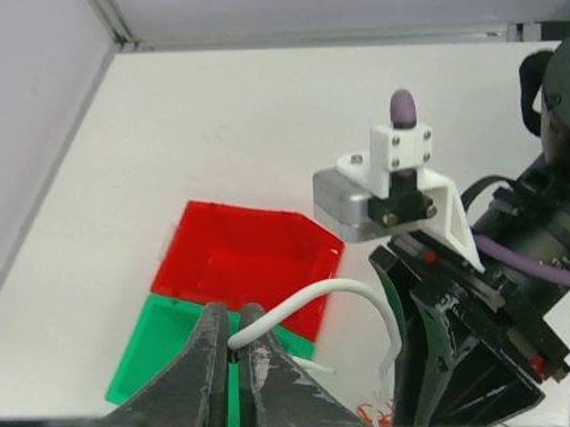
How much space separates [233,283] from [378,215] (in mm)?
447

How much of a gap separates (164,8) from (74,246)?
43.7 cm

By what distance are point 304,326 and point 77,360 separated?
295 millimetres

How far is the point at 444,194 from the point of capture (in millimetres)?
250

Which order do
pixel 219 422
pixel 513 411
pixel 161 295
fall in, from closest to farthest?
pixel 219 422, pixel 513 411, pixel 161 295

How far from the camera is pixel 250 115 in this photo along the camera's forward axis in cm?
80.7

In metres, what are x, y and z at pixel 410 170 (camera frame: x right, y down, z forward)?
(0.050, -0.017, 0.235)

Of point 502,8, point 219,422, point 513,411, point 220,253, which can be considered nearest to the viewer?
point 219,422

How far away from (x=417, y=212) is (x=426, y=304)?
49 millimetres

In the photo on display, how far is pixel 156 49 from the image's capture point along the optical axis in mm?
991

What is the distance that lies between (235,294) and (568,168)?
46.0cm

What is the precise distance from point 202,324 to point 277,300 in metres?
0.529

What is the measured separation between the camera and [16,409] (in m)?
0.654

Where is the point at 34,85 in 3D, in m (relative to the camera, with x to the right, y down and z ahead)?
(-0.378, -0.192, 0.833)

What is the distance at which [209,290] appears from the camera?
2.206 ft

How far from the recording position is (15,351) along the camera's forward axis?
2.289 feet

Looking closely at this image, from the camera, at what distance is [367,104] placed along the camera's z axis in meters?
0.766

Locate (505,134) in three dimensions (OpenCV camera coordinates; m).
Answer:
(0.256, -0.092, 0.689)

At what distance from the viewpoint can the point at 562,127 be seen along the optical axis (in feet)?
0.757

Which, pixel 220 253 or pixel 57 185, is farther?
pixel 57 185

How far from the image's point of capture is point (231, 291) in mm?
664

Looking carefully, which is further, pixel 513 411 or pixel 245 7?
pixel 245 7
